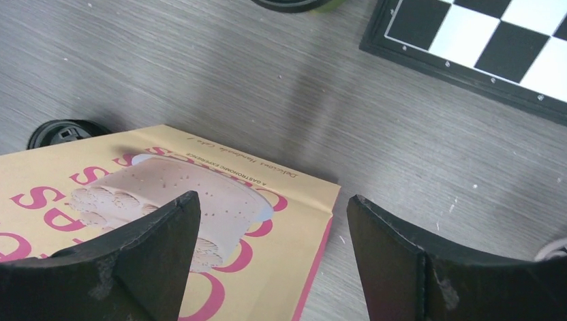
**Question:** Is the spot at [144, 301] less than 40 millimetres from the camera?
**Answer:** Nope

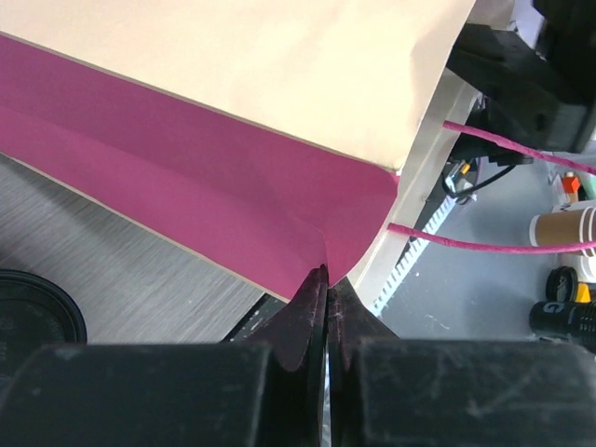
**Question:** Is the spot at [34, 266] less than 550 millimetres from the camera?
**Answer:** Yep

